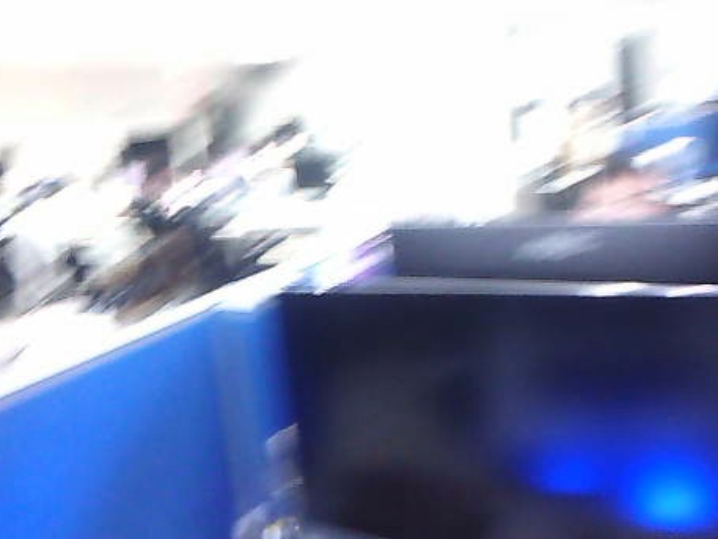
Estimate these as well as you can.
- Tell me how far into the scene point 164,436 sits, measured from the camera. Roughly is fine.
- 947 mm
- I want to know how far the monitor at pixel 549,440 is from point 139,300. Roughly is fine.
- 2828 mm
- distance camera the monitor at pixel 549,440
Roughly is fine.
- 790 mm
